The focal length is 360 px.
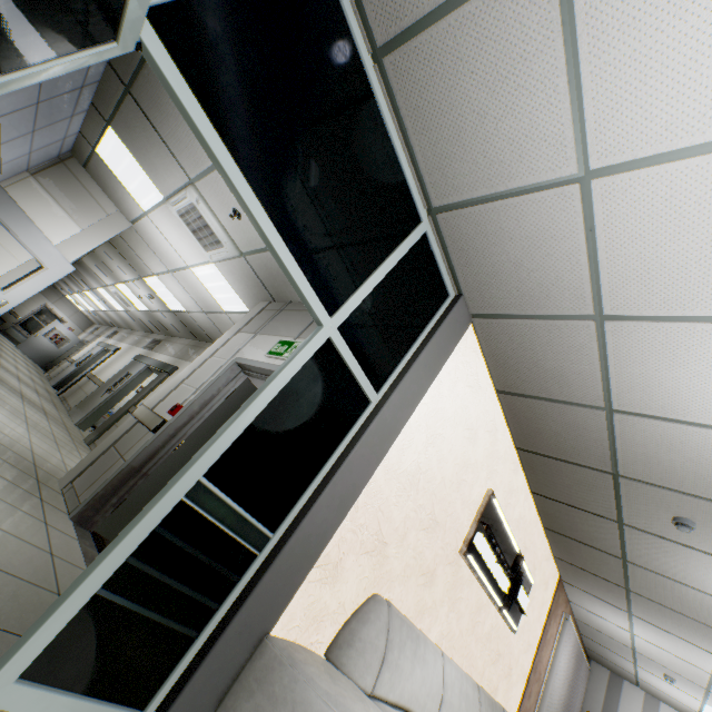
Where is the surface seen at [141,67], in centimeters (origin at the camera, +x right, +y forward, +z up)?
(-206, 342, 277)

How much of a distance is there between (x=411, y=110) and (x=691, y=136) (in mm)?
1450

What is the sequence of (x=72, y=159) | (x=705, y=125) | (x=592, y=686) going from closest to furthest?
(x=705, y=125)
(x=72, y=159)
(x=592, y=686)

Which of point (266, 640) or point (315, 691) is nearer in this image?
point (315, 691)

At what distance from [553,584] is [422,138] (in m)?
7.18

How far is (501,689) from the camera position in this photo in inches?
187

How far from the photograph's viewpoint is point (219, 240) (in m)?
4.79

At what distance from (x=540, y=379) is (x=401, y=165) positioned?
220cm

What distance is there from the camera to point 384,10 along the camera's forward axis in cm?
197

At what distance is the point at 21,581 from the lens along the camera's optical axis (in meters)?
1.98

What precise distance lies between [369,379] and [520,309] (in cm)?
137

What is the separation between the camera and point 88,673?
1469 mm

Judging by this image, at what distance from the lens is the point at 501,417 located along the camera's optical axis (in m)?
3.94

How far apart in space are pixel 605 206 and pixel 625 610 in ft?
22.2

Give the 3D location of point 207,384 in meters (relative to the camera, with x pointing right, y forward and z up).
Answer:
(-1.71, 4.11, -0.33)

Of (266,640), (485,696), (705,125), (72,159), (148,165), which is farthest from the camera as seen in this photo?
(72,159)

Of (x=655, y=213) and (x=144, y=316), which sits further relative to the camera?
(x=144, y=316)

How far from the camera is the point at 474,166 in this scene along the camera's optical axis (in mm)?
2271

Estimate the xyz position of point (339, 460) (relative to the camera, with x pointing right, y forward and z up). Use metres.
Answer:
(-0.10, 2.29, -0.67)

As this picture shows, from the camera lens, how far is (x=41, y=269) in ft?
17.7

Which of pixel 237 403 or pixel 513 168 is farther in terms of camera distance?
pixel 237 403

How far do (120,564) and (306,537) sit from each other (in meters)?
0.94

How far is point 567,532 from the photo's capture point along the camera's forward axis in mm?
4973
